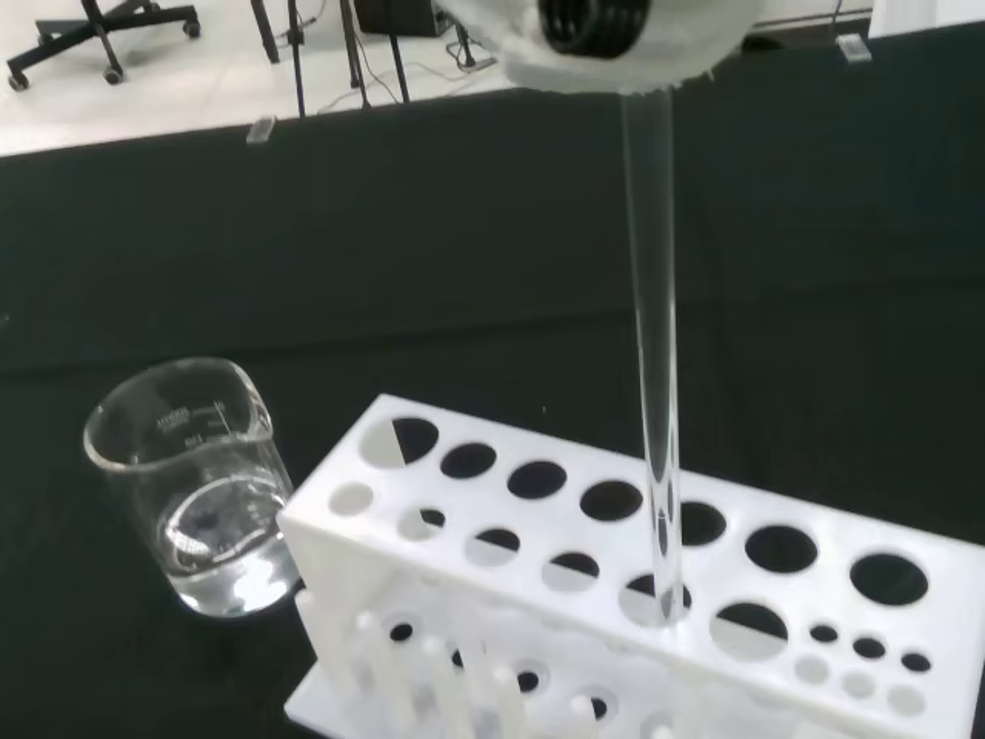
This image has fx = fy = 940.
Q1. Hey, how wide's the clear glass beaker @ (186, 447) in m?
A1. 0.064 m.

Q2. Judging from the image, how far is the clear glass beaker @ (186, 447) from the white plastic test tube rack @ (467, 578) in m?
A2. 0.186 m.

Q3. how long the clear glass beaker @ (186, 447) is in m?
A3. 0.116 m.

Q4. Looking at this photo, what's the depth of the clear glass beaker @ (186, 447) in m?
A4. 0.432 m.

